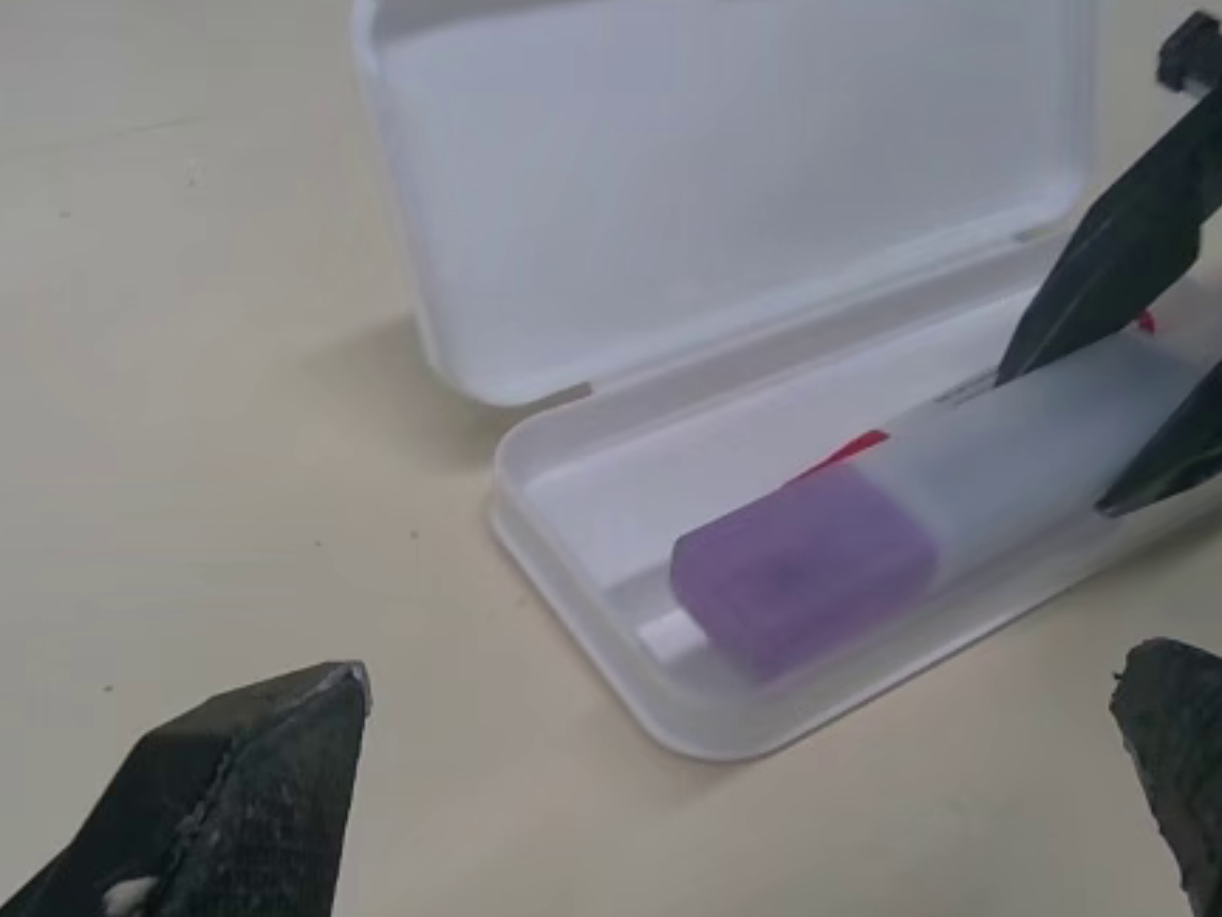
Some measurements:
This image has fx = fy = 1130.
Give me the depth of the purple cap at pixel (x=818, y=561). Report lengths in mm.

That's 194 mm.

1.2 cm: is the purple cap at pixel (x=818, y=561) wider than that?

Yes.

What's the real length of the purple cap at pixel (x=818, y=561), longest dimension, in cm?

4.1 cm or so.

